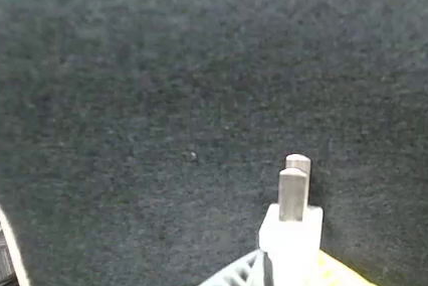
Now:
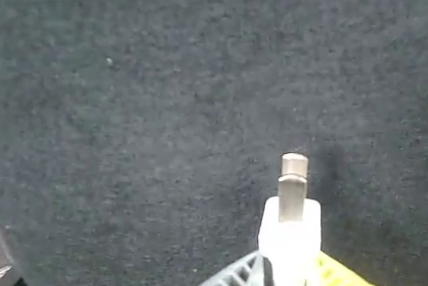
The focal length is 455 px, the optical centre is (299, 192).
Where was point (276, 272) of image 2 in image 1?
moved
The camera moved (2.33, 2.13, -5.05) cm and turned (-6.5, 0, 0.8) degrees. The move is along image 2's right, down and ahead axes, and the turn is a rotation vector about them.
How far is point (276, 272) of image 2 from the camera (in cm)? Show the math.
Same point in image 1: it moved, so can't triangulate
Depth ≈ 12.0 cm
